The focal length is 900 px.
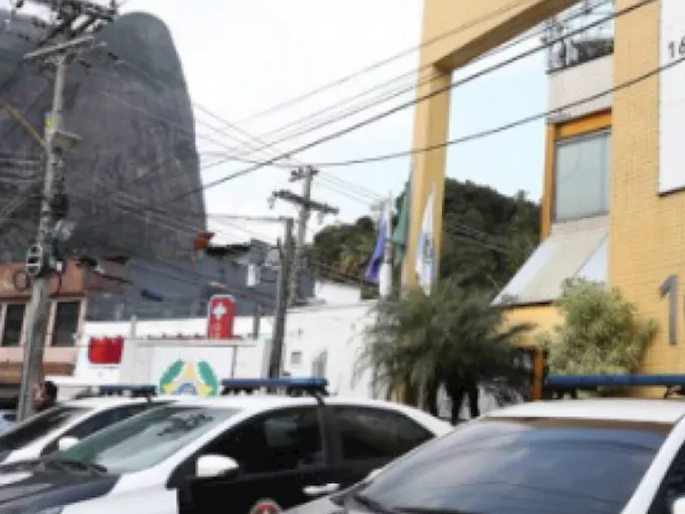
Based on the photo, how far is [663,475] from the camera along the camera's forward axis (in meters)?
3.40

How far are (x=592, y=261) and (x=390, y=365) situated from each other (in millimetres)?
3991

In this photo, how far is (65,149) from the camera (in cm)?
2039

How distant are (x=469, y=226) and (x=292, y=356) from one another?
852 inches

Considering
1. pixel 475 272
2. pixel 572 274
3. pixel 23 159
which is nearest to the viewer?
pixel 572 274

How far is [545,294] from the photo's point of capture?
1605cm

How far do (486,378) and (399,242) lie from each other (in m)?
5.32

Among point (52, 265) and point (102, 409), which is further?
point (52, 265)

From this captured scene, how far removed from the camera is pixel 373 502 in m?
3.88

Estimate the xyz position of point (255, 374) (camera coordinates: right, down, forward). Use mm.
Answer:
(-2189, 2986, 23301)

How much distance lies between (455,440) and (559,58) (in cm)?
1647

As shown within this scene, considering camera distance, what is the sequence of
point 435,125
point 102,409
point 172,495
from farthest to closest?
1. point 435,125
2. point 102,409
3. point 172,495

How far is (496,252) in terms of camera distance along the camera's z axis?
142 feet

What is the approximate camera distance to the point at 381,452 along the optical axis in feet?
19.9

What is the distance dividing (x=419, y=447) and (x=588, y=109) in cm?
1427

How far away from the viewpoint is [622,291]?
42.8 feet

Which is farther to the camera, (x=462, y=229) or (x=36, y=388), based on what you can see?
(x=462, y=229)

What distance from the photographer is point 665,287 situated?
487 inches

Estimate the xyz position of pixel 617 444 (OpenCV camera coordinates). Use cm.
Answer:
(115, 78, 366)

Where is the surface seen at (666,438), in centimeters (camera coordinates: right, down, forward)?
(133, 75, 359)

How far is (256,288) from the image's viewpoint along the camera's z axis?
170ft

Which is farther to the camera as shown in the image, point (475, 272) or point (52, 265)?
point (475, 272)

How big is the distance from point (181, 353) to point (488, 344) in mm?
10546
